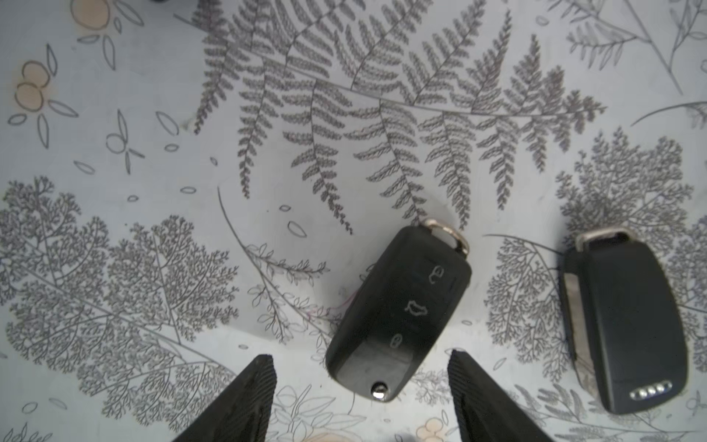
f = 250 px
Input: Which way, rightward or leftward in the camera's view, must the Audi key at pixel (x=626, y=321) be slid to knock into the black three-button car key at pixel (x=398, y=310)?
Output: Leftward
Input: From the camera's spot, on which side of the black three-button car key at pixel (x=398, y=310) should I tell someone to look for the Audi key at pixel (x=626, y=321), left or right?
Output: Right
